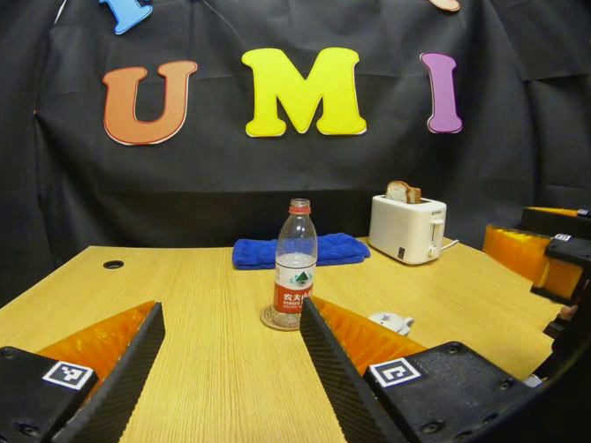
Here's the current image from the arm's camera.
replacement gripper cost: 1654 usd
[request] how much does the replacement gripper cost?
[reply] 1654 usd
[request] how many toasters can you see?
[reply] there's just one toaster.
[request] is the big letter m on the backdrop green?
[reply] no, the letter m is yellow.
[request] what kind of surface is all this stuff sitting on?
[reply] a light wood-look table
[request] How much more distant than the spot @ (393,322) is pixel (122,91)?
[reply] 11.9 inches
[request] From where this photo was taken, how far away is the coaster @ (277,320)?
[reply] 15.4 inches
